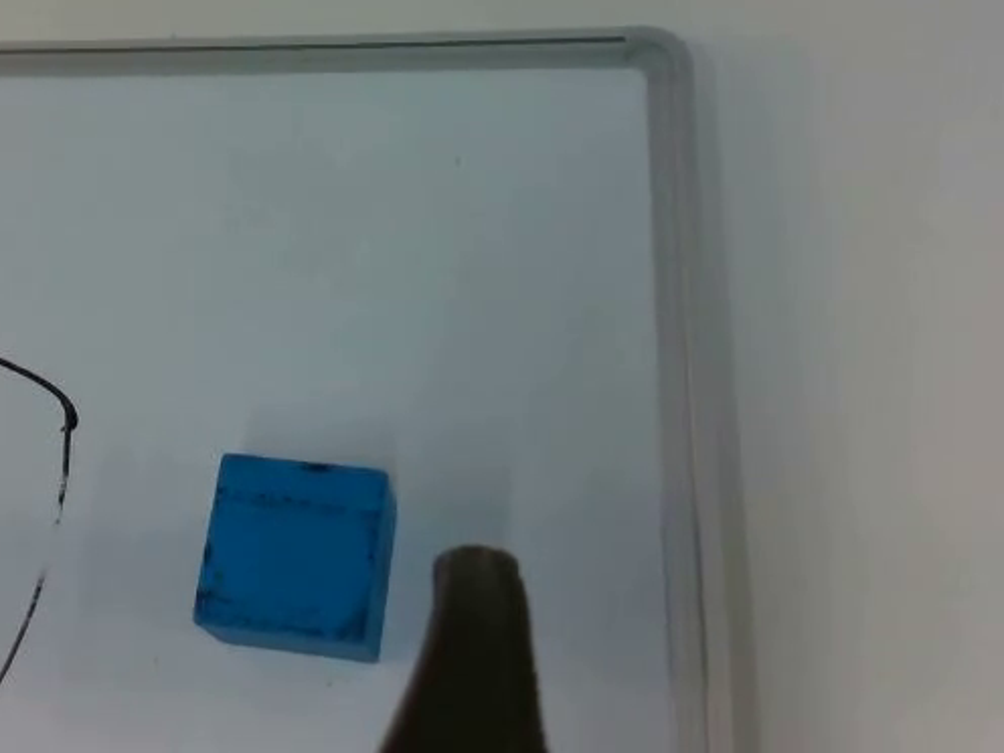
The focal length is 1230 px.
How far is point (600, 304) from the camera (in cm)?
42.8
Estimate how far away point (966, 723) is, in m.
0.363
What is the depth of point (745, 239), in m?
0.434
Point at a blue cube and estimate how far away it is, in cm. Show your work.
Location: (292, 555)
Edges: (284, 648), (307, 463)
Apparent size = sqrt((307 - 284)**2 + (648 - 463)**2) = 186 px
Actual size ~ 5.3 cm
Distance = focal length * actual size / apparent size = 1230 * 5.3 / 186 = 35.0 cm
